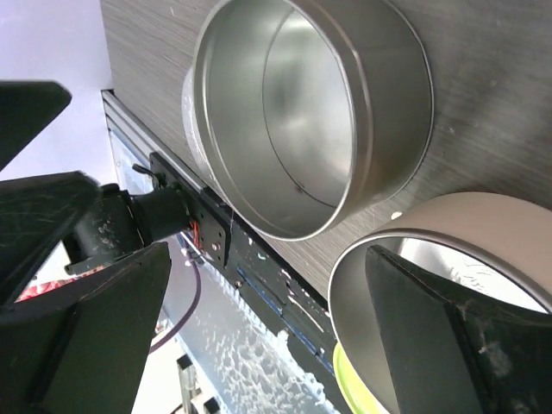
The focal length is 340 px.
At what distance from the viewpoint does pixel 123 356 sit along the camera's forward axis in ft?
0.35

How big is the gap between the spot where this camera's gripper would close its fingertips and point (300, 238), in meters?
0.04

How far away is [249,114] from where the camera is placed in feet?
0.82

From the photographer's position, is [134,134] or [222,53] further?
[134,134]

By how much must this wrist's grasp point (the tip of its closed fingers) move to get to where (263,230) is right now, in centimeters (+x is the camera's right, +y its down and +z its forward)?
(-0.3, -0.6, 6.2)

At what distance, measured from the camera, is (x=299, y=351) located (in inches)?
14.00

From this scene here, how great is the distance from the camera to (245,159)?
250 mm

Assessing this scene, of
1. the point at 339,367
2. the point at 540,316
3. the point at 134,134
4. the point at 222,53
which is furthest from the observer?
the point at 134,134

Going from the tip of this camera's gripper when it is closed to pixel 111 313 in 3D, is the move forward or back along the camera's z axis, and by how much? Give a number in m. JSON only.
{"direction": "back", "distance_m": 0.052}

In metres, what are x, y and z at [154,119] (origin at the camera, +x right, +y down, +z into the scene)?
(-0.158, -0.124, 0.457)

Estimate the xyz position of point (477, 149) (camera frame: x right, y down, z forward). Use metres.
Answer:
(0.099, -0.029, 0.161)

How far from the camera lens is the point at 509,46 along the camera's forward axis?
0.14 m

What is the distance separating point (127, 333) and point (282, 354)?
1.029 feet

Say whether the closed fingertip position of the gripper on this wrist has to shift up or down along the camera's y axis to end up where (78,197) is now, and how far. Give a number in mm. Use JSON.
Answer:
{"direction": "up", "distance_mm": 23}

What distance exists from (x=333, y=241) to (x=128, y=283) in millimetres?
180

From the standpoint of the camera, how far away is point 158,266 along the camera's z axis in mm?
138

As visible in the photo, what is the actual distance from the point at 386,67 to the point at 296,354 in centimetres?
31.0

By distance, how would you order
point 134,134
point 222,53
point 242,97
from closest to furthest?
point 222,53, point 242,97, point 134,134

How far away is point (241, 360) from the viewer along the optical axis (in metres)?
0.50

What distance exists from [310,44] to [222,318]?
0.40 metres

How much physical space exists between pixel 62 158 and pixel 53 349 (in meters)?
0.67

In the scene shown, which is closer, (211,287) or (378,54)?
(378,54)

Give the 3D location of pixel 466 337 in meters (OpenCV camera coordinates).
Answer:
(0.043, 0.028, 0.074)

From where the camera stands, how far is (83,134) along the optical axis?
0.63 meters

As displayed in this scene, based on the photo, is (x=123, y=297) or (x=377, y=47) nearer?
(x=123, y=297)

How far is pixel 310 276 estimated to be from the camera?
0.989 feet

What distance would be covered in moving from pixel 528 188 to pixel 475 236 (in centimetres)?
6.0
